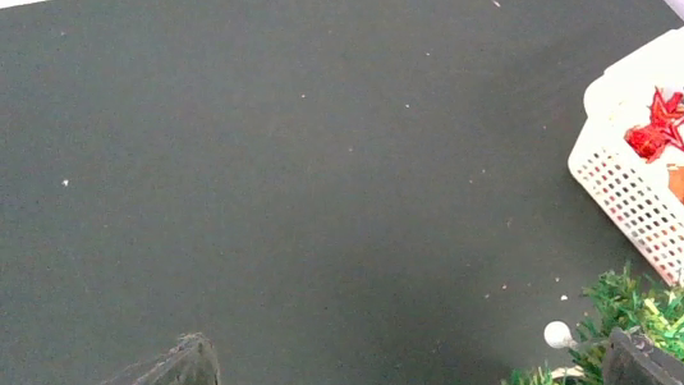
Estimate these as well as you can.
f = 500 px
Does the end effector have to travel left to line up with the white bulb? Answer yes or no.
=> no
The white bulb — how far ahead of the fingertips along the approach axis? (in m)
=> 0.159 m
